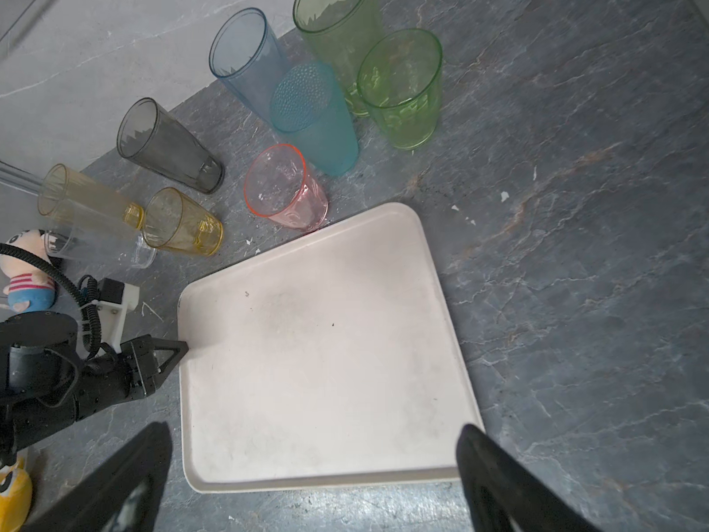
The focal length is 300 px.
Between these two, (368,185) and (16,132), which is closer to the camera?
(368,185)

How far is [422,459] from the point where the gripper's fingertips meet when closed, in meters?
0.262

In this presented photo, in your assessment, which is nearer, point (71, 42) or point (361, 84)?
point (361, 84)

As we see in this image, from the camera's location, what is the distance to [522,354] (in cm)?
30.4

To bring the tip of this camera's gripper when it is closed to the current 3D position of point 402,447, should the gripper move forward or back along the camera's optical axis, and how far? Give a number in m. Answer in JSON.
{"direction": "forward", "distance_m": 0.222}

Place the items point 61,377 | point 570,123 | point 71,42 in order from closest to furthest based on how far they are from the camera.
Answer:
point 61,377, point 570,123, point 71,42

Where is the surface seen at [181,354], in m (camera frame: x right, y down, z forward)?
(-0.247, 0.117, 0.395)

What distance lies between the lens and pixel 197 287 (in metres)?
0.449

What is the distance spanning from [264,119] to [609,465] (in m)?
0.487

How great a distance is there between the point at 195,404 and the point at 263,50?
1.436 feet

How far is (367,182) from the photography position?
0.393 metres

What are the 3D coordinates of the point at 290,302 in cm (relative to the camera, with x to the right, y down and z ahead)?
(-8.9, 4.6, 38.8)

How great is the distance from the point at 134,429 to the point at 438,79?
0.612 m

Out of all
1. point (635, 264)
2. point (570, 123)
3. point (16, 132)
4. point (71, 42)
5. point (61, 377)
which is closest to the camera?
point (61, 377)

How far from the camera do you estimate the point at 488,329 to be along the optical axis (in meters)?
0.316

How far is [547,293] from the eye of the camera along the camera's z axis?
30.8 cm

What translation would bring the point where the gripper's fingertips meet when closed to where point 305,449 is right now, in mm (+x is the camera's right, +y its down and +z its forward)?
(-44, 149, 249)

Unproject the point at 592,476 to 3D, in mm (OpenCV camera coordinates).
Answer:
(189, 160, 272)

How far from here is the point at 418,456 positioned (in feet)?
1.016

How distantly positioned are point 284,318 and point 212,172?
26.0 cm

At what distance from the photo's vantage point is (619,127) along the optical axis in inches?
12.60

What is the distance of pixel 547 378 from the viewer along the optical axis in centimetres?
29.4

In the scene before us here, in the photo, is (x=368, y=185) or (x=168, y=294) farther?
(x=168, y=294)

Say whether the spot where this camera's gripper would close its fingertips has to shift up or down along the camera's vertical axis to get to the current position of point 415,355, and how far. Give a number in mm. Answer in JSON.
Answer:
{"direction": "down", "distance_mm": 39}

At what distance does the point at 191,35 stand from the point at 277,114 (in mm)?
344

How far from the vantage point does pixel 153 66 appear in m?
0.514

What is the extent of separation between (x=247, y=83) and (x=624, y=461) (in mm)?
484
